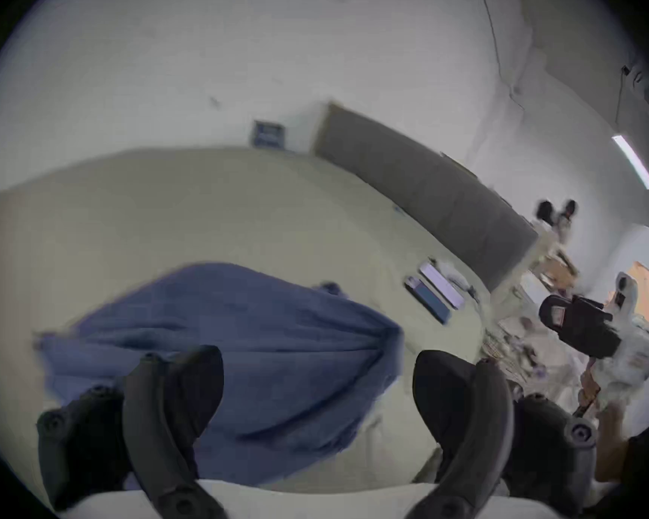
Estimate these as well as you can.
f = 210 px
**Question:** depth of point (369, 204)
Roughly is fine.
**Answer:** Around 817 mm.

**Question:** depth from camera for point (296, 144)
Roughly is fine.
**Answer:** Around 1123 mm.

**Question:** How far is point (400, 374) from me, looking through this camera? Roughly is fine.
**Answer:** That's 324 mm.

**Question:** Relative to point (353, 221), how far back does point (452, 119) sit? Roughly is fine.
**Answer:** Looks like 1037 mm.

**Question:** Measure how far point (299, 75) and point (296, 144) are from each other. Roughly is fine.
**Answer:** Looks like 408 mm.

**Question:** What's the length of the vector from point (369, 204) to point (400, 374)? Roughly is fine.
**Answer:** About 649 mm apart.

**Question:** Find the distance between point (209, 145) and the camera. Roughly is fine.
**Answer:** That's 816 mm.

